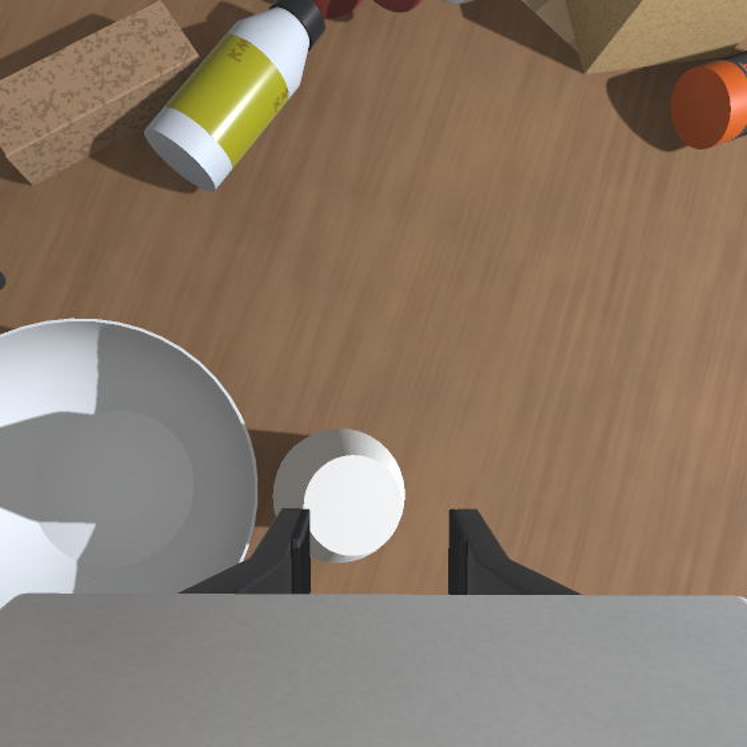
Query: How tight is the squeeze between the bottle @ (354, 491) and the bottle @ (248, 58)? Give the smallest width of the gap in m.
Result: 0.14
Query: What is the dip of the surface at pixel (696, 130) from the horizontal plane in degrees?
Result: 90
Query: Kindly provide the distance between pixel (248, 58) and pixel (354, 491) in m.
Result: 0.25
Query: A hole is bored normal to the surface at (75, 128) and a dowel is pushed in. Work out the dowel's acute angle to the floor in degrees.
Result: 1
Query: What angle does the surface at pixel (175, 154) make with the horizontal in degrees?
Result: 90
